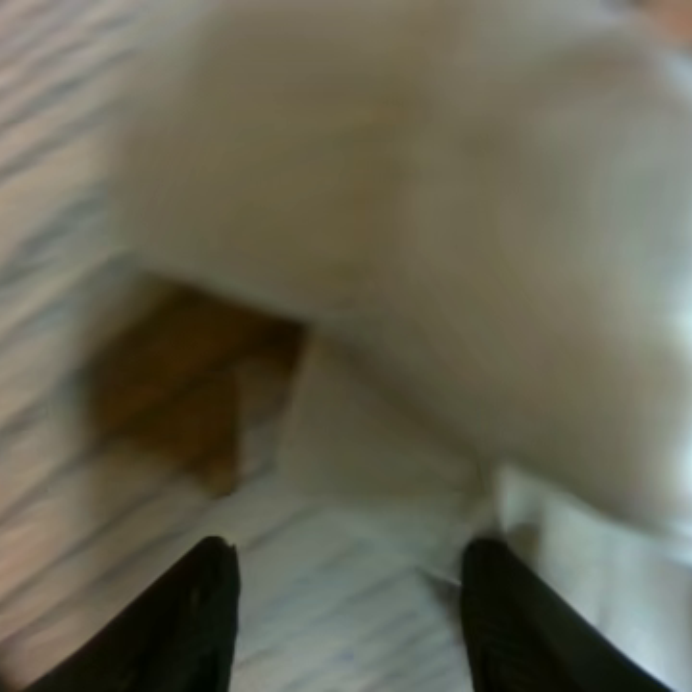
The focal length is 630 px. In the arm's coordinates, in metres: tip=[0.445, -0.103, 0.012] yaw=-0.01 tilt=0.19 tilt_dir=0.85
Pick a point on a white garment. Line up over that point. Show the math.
White garment: at (625, 296)
Going straight down, the gripper lands at: (336, 517)
Offset right in the picture ≈ 0.025 m
Offset up in the picture ≈ 0.047 m
Picture right, in the arm's axes = (cos(yaw), sin(yaw)) = (cos(-0.01), sin(-0.01)) = (1.000, -0.010)
Picture up, in the arm's axes = (-sin(yaw), cos(yaw)) = (0.010, 1.000)
Move = offset right · picture right + offset up · picture up = 0.025 · (1.000, -0.010) + 0.047 · (0.010, 1.000) = (0.025, 0.047) m
Goal = tip + move = (0.445, -0.103) + (0.025, 0.047) = (0.470, -0.056) m
Distance to move = √(0.025² + 0.047²) = 0.053 m
Lined up already (within 0.02 m)? 0.053 ≥ 0.02, so no
